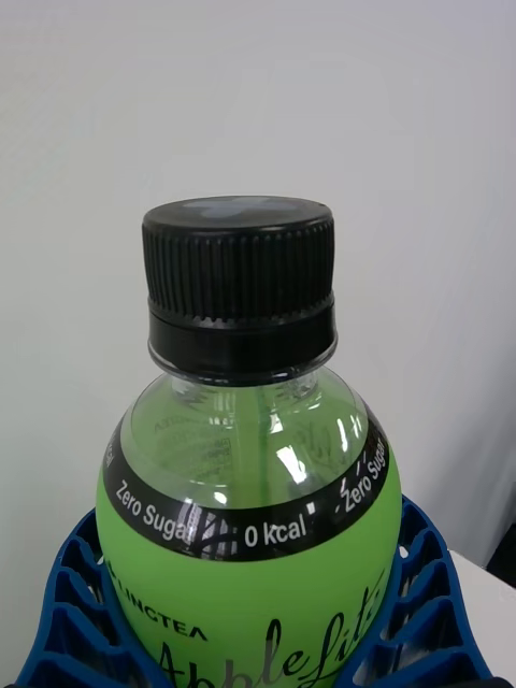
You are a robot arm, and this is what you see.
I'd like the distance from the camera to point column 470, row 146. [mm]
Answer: 403 mm
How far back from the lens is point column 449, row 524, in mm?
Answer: 757 mm
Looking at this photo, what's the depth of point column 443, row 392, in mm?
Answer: 558 mm
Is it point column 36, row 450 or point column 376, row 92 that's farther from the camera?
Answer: point column 376, row 92
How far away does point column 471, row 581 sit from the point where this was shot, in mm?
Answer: 578 mm
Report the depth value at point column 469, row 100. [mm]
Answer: 377 mm
